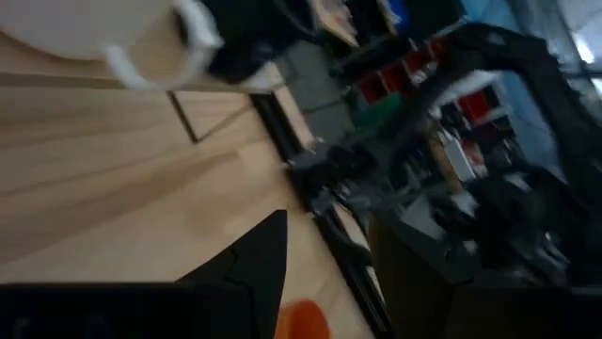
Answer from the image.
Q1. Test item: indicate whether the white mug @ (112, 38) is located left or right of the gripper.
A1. left

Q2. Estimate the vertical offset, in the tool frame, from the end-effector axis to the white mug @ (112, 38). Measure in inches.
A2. 2.7 up

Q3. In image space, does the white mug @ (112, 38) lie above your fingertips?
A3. yes

